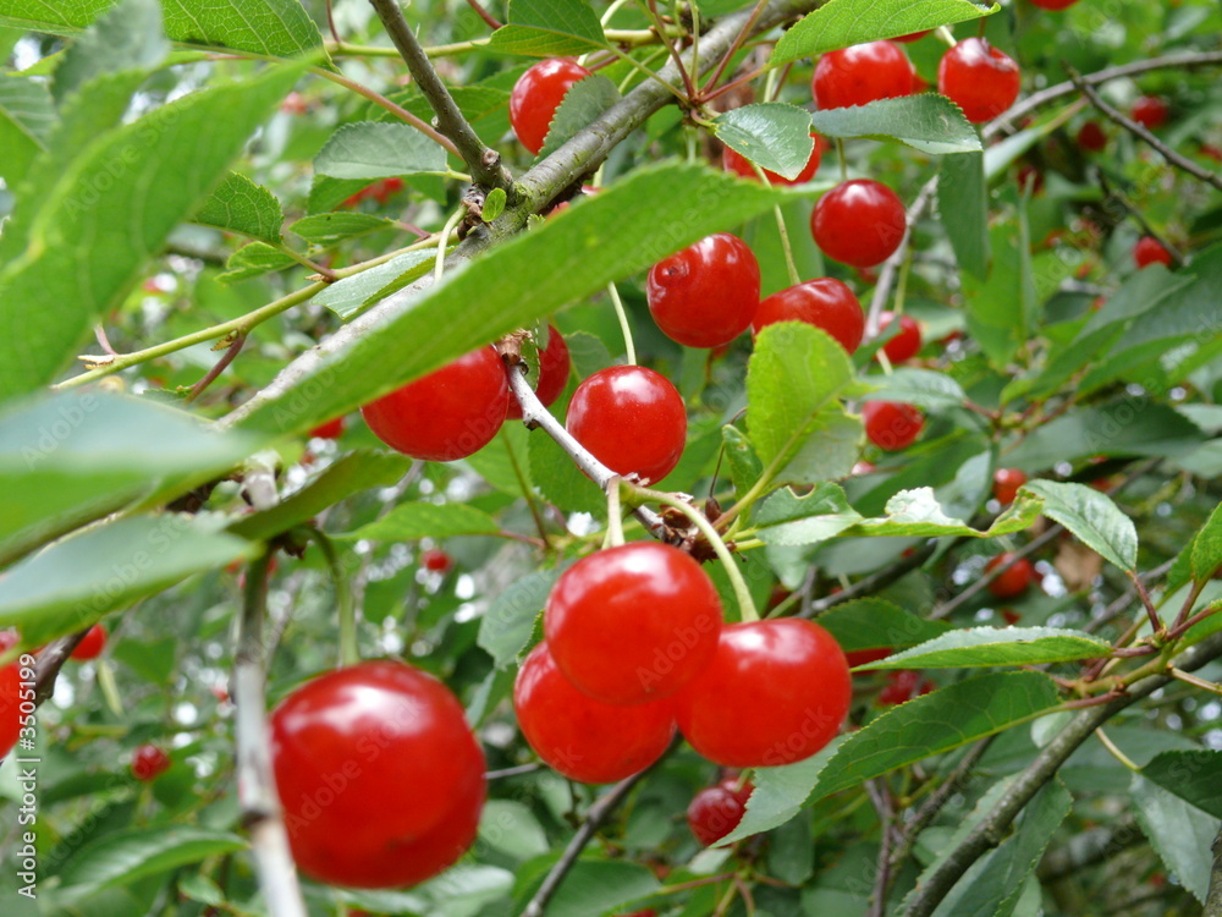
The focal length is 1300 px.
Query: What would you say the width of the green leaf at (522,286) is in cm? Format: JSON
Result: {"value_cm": 3.9}
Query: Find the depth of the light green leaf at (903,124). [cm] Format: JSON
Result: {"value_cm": 22.7}
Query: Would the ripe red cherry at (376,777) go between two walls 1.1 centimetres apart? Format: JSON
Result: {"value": false}
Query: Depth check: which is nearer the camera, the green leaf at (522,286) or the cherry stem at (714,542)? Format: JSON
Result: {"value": "green leaf"}
